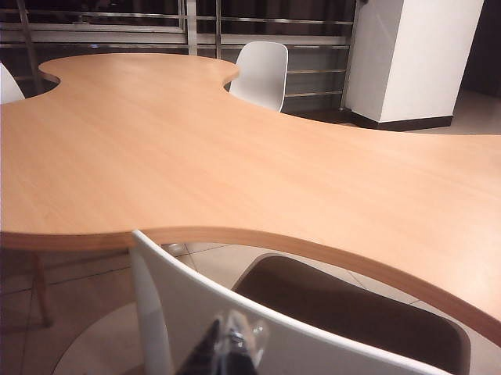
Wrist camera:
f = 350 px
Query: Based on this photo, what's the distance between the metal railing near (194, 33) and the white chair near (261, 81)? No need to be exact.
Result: 103 centimetres.
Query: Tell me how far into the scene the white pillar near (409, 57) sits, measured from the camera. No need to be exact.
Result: 306 centimetres.
